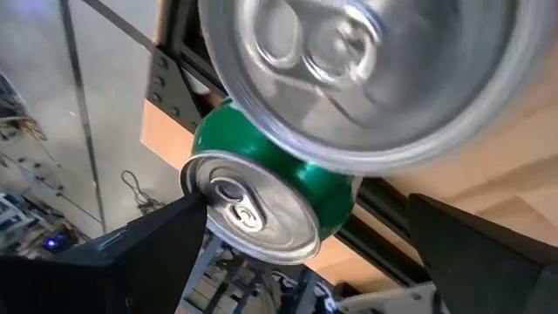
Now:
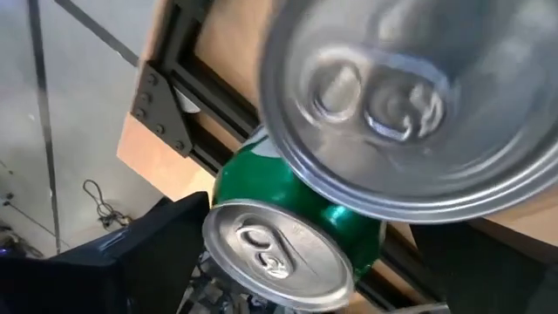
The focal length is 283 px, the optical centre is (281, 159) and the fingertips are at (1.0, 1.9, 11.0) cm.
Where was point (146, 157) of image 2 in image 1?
[167, 141]
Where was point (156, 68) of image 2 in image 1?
[165, 52]
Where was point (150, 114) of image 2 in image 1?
[164, 98]
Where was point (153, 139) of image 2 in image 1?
[170, 122]
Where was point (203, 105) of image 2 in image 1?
[211, 84]
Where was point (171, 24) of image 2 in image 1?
[175, 7]
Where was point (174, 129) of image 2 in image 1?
[187, 111]
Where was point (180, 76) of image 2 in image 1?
[188, 58]
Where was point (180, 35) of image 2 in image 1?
[184, 16]
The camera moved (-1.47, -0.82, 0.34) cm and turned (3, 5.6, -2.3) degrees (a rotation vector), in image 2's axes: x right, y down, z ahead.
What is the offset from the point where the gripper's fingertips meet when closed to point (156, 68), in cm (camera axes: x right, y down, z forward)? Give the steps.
Match in image 1: (165, 52)
Lens distortion: small
With the camera's turn undone = (165, 52) rotated by (-3, -5.6, 2.3) degrees = (138, 59)
Disparity in x = 138 - 156 = -18 px
Pixels from centre = 138 - 281 = -143 px
Depth = (focal length * move right - pixels from centre * move ahead) / disparity = (283 * (-1.47) - (-143) * 0.34) / (-18) = (-416.01 - (-48.62)) / (-18) = -367.39 / (-18) = 20.4 cm
Right of the camera = (x - centre x) * depth / focal length = (156 - 281) * 20.4 / 283 = -9.0 cm
Down from the camera = (y - centre y) * depth / focal length = (68 - 159) * 20.4 / 283 = -6.6 cm
From the fingertips = (right, down, depth) - fingertips = (-9.0, -6.6, 20.4) - (1.0, 1.9, 11.0) = (-10.0, -8.5, 9.4) cm
Between the fingers? no
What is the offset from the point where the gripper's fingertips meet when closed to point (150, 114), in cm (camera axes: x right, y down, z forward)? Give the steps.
Match in image 1: (164, 98)
Lens distortion: small
With the camera's turn undone = (164, 98) rotated by (-3, -5.6, 2.3) degrees = (134, 106)
Disparity in x = 134 - 150 = -16 px
Pixels from centre = 134 - 281 = -147 px
Depth = (focal length * move right - pixels from centre * move ahead) / disparity = (283 * (-1.47) - (-147) * 0.34) / (-16) = (-416.01 - (-49.98)) / (-16) = -366.03 / (-16) = 22.9 cm
Right of the camera = (x - centre x) * depth / focal length = (150 - 281) * 22.9 / 283 = -10.6 cm
Down from the camera = (y - centre y) * depth / focal length = (114 - 159) * 22.9 / 283 = -3.6 cm
From the fingertips = (right, down, depth) - fingertips = (-10.6, -3.6, 22.9) - (1.0, 1.9, 11.0) = (-11.6, -5.5, 11.9) cm
Between the fingers? no
